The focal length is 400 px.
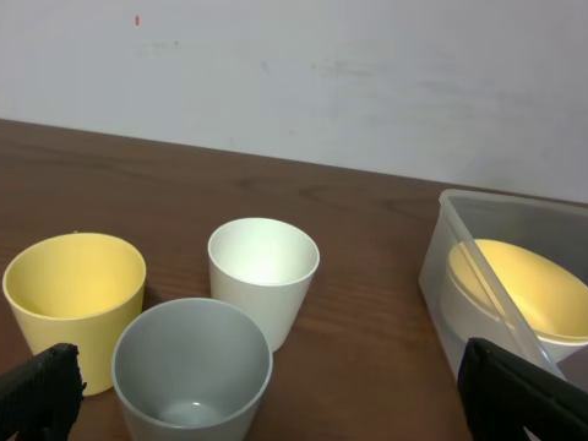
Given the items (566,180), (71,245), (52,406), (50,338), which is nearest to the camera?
(52,406)

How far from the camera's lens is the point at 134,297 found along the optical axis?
0.22m

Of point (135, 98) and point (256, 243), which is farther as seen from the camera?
point (135, 98)

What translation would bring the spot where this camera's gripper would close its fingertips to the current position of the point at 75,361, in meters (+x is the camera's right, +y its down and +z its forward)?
(-0.047, 0.002, 0.001)

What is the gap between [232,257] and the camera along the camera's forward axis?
0.30m

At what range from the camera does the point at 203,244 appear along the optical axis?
40.1cm

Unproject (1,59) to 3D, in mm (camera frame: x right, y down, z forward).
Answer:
(-416, -230, 531)

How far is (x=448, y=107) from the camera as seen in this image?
0.58 metres

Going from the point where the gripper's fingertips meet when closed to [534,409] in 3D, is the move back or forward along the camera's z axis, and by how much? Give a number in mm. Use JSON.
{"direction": "back", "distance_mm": 27}

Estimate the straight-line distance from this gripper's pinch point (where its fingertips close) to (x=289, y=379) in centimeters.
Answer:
20.8

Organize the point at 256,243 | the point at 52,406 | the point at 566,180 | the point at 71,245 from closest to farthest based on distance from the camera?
the point at 52,406, the point at 71,245, the point at 256,243, the point at 566,180

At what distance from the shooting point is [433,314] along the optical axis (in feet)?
1.20

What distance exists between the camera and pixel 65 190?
0.44m

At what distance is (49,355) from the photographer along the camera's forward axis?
0.272ft

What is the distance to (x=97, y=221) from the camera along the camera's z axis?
403mm

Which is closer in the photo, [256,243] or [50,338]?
[50,338]

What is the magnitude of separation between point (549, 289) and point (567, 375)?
70mm

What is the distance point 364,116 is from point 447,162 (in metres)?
0.15

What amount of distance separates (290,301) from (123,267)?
113mm

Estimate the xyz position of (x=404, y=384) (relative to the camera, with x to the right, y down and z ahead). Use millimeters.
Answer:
(82, 122, 302)

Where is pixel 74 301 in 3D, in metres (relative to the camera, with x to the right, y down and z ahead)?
(-0.153, 0.057, 0.264)

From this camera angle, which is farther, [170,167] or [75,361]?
[170,167]

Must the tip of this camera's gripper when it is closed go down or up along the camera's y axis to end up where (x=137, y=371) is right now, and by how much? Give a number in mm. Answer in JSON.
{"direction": "down", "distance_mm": 48}

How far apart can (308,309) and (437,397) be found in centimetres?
11.9

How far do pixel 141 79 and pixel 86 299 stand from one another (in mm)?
387

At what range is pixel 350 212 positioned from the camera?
1.675 ft

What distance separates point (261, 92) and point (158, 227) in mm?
259
